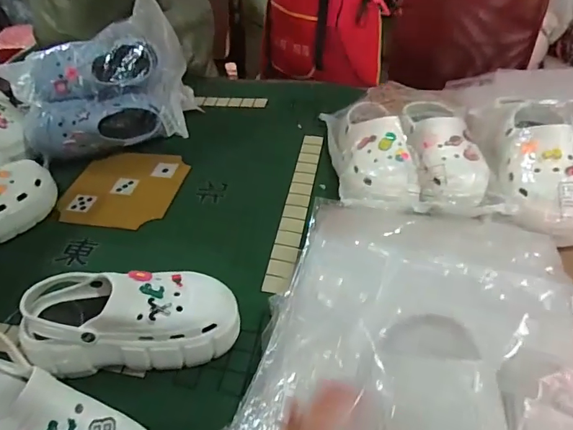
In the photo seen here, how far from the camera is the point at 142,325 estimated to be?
19.40 inches

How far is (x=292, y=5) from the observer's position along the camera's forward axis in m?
1.029

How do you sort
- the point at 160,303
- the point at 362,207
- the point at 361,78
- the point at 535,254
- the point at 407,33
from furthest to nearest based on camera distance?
1. the point at 407,33
2. the point at 361,78
3. the point at 362,207
4. the point at 535,254
5. the point at 160,303

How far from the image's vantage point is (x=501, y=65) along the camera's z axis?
1.393 metres

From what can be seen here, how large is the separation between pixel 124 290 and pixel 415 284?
1.034 feet

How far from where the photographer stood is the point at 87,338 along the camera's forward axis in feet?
1.599

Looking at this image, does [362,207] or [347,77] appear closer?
[362,207]

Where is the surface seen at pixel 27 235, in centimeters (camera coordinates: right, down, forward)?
(-43.2, 3.3, 72.8)

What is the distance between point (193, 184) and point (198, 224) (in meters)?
0.081

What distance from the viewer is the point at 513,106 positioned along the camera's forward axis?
2.542ft

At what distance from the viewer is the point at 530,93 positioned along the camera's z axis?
0.931 metres

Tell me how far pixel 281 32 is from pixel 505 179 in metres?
0.650

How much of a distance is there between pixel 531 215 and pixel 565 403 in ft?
1.189

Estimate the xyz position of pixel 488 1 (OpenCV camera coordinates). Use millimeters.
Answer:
(613, -652, 1361)

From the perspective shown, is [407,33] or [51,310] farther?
[407,33]

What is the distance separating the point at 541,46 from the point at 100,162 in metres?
2.149

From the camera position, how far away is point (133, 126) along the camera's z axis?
839 millimetres

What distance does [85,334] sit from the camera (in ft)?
1.585

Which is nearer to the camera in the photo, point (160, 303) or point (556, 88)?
point (160, 303)

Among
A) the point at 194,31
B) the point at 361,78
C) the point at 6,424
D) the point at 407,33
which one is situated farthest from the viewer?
the point at 407,33

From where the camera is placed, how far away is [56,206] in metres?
0.763

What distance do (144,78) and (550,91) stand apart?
2.668 feet

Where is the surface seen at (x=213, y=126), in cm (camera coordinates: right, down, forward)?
(-15.8, -19.0, 93.6)
